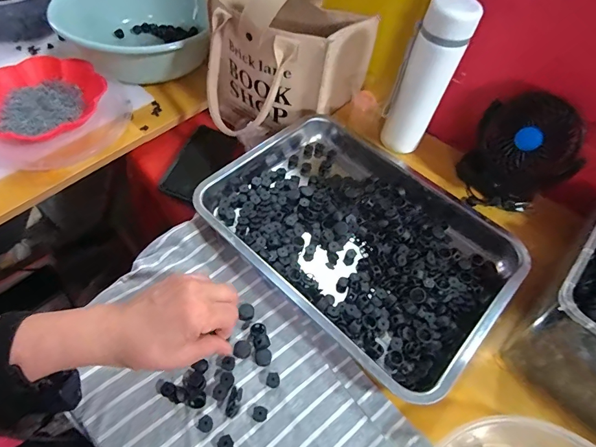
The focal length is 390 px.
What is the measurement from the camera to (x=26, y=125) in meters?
0.59

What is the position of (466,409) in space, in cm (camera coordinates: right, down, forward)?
(16.4, 18.2, 39.5)

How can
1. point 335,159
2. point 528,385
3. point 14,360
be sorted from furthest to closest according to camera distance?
point 335,159 → point 528,385 → point 14,360

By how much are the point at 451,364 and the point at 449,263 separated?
0.13 m

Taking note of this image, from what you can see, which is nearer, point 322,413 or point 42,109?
point 322,413

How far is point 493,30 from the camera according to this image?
1.708ft

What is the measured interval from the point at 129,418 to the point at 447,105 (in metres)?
0.57

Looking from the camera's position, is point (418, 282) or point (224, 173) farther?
point (224, 173)

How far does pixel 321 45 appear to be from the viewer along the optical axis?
51.6cm

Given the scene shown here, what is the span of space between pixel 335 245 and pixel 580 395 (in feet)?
0.91

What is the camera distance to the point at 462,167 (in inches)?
22.87

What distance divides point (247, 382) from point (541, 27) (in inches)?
21.34

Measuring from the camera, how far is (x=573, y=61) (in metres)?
0.51

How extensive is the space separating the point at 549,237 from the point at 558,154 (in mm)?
108

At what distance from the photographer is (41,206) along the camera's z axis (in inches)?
39.94

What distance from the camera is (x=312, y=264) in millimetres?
476

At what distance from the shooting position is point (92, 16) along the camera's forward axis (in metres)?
0.75

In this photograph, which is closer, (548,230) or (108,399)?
(108,399)

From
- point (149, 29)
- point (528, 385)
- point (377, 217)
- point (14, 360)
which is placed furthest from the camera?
point (149, 29)

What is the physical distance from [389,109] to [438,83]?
0.07 metres

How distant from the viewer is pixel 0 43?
0.72m

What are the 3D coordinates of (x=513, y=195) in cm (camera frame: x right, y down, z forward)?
(28.8, -3.7, 54.6)

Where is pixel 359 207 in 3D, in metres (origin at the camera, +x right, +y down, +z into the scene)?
(0.078, -0.021, 0.512)
